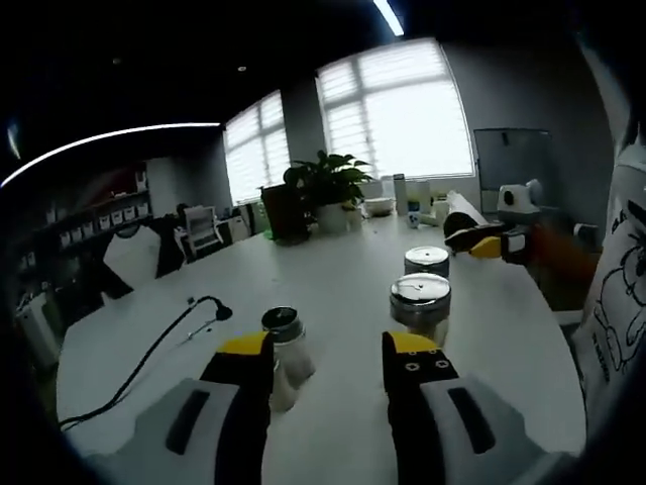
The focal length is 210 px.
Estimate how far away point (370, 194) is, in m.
2.483
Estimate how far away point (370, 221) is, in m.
1.077
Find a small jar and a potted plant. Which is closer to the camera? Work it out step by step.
Small jar: at (420, 295), depth ≈ 15.6 cm
Potted plant: at (326, 182), depth ≈ 88.1 cm
Depths: 15.6 < 88.1
Closer to the camera: small jar
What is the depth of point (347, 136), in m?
2.467
